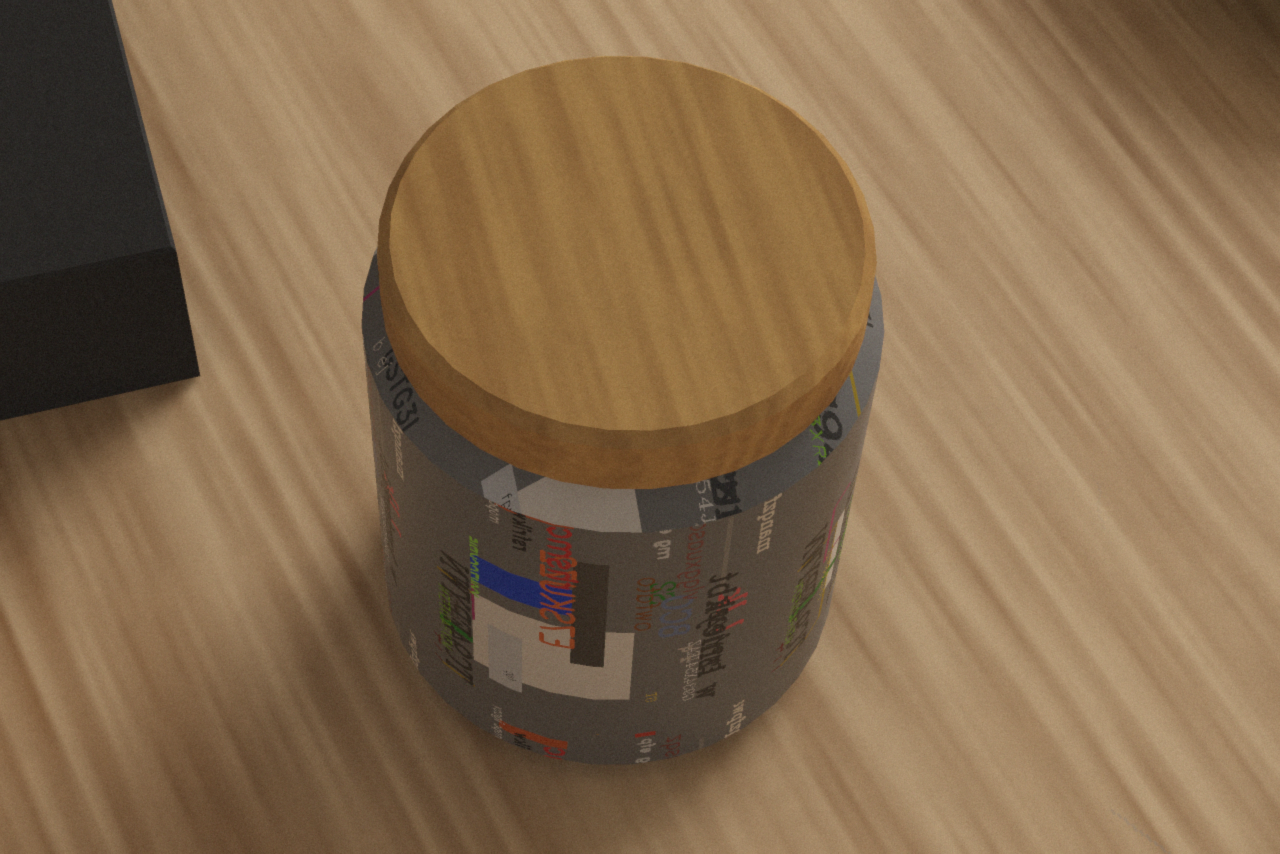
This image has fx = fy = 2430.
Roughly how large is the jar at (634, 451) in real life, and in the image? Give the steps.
Physical size ≈ 12.7 cm
Opposite edges: (597, 57), (663, 759)
Size in pixels = √((663 - 597)² + (759 - 57)²) = 705 px
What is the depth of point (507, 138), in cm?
38.9
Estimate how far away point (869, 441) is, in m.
0.487
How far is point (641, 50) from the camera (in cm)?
54.4
